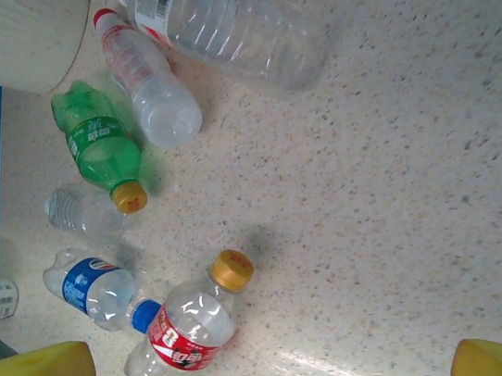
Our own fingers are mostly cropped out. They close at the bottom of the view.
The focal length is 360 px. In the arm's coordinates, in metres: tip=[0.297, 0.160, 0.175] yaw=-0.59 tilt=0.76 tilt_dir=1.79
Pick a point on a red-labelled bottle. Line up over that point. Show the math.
Red-labelled bottle: pixel (186, 338)
Spot straight below the gripper: (418, 287)
Offset right in the image ~ -0.151 m
Offset up in the image ~ -0.041 m
Image right, in the arm's axes = (cos(yaw), sin(yaw)) = (cos(-0.59), sin(-0.59)) = (0.831, -0.556)
Image up, in the arm's axes = (-sin(yaw), cos(yaw)) = (0.556, 0.831)
Move = offset right * image right + offset up * image up = -0.151 * (0.831, -0.556) + (-0.041) * (0.556, 0.831) = (-0.148, 0.050) m
Target = tip + move = (0.297, 0.160) + (-0.148, 0.050) = (0.149, 0.210) m
Length of the move = sqrt((-0.148)**2 + 0.050**2) = 0.156 m
Lined up before the move (within 0.02 m)? 0.156 >= 0.02, so no
